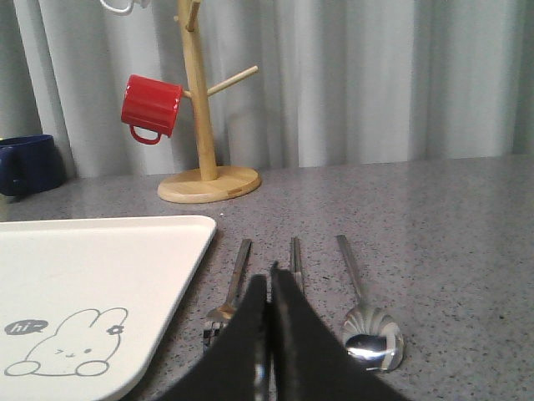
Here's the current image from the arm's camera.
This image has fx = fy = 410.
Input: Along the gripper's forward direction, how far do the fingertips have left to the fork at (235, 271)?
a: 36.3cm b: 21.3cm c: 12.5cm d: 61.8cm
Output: b
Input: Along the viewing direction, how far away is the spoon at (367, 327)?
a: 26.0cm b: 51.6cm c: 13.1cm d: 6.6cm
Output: a
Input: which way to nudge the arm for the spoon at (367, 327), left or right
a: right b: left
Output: a
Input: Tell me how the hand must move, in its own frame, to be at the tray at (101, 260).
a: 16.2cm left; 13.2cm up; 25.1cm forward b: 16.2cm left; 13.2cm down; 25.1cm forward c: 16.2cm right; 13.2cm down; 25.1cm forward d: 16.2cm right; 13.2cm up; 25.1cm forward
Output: b
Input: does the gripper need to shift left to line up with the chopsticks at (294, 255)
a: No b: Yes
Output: a
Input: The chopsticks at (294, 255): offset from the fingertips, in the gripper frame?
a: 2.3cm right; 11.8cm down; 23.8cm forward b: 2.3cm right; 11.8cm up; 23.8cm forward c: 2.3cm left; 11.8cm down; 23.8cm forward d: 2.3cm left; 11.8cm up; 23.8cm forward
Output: a
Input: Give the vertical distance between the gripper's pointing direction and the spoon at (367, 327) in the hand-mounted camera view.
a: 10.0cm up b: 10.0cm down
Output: b
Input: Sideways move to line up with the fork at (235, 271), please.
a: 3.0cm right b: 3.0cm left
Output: b
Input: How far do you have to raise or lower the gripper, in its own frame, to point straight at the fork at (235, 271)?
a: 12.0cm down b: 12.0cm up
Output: a
